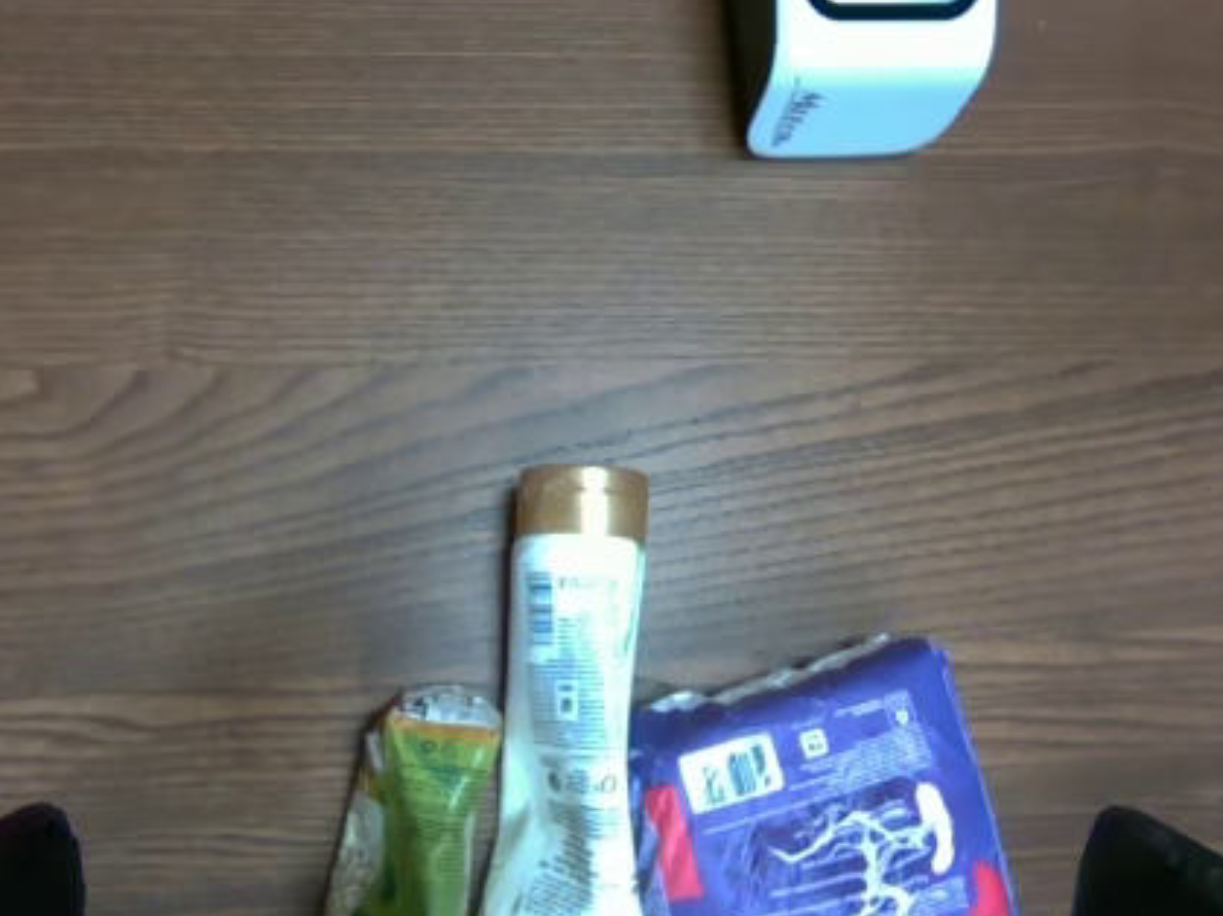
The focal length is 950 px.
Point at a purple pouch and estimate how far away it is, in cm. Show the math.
Pixel: (827, 882)
Edge pixels: (643, 895), (990, 817)
Apparent span = √((990 - 643)² + (895 - 817)²) = 356 px
Actual span ≈ 12.1 cm
Distance = focal length × actual span / apparent span = 950 × 12.1 / 356 = 32.3 cm
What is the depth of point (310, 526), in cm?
36.4
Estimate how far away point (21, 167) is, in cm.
36.7
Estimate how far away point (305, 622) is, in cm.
35.9
